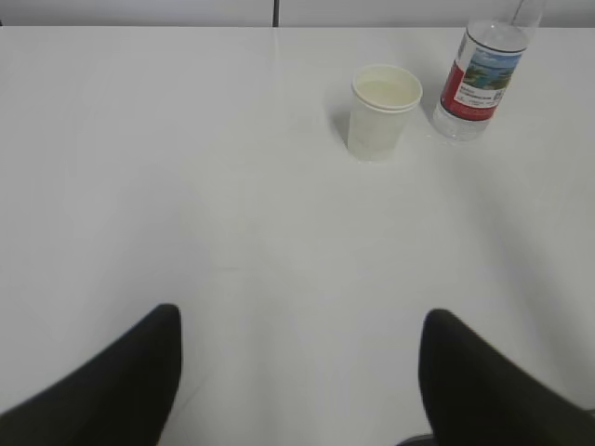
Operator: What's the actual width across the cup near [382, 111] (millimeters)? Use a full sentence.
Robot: The physical width of the cup near [382, 111] comes out to 59 mm.
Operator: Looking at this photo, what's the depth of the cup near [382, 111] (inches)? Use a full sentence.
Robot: Measured from the camera, the cup near [382, 111] is 17.4 in away.
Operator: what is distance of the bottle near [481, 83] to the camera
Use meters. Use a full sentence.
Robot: The depth of the bottle near [481, 83] is 0.477 m.
